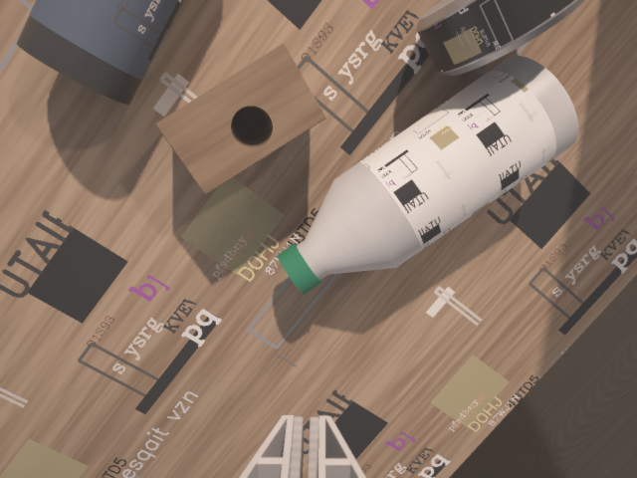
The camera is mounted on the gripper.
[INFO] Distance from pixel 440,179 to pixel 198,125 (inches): 5.1
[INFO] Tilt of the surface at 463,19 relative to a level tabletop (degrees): 54
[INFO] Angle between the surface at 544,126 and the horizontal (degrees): 2
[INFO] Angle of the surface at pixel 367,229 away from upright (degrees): 59
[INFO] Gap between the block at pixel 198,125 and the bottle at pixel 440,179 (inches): 1.4
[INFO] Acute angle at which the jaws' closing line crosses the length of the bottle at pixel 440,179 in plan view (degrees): 34
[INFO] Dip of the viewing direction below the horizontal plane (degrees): 71
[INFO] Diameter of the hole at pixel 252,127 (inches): 0.8
